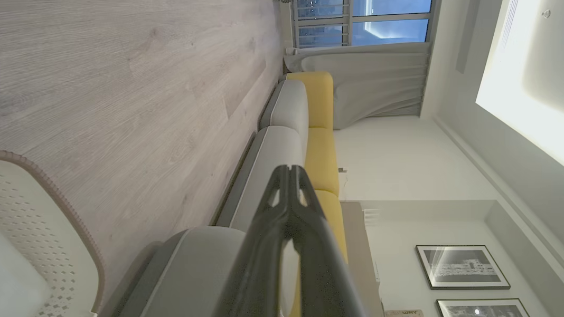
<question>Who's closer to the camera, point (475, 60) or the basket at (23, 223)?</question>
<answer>basket at (23, 223)</answer>
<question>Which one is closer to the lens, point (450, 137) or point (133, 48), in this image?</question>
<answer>point (133, 48)</answer>
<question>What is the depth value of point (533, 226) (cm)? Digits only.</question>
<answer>208</answer>
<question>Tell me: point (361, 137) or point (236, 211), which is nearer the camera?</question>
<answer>point (236, 211)</answer>
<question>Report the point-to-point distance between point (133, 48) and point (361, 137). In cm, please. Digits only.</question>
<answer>316</answer>
